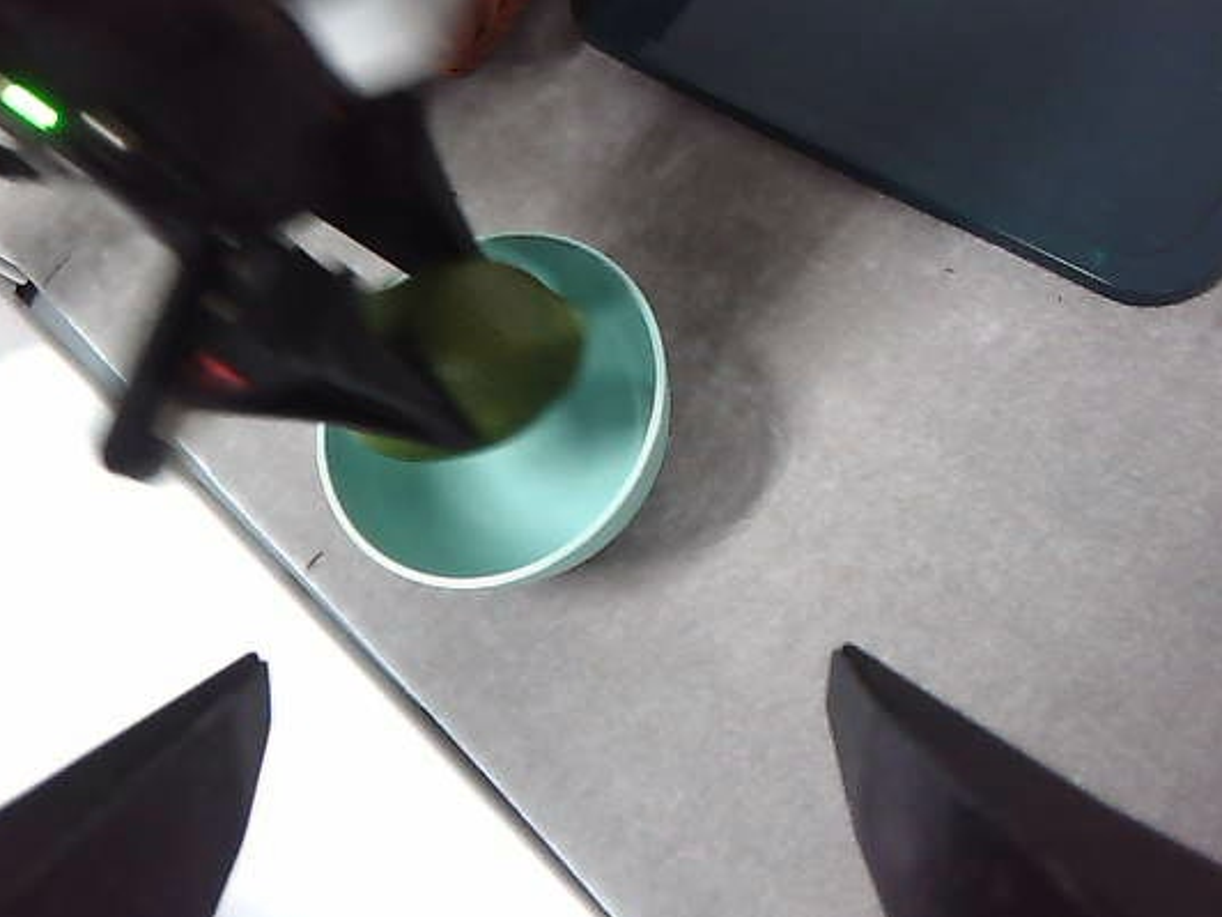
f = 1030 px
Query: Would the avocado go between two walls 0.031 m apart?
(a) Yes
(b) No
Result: (b) No
